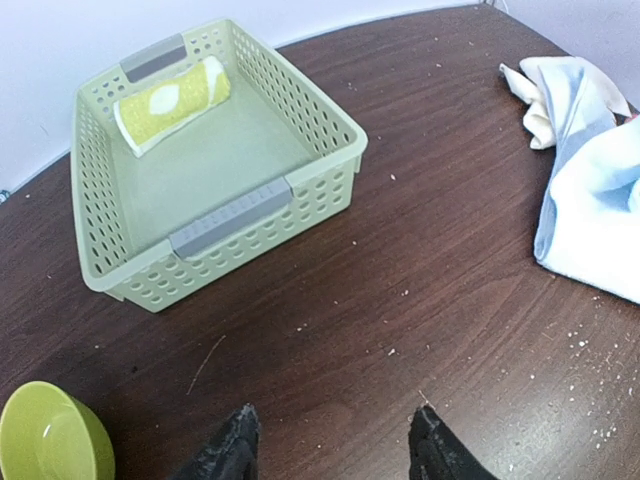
If the robot kept only the left half of the image, would the lime-green towel @ (152, 114) still be visible? -> yes
A crop window starts centred on the image; to bring it closer to the lime-green towel @ (152, 114), should it slide left or right? -> left
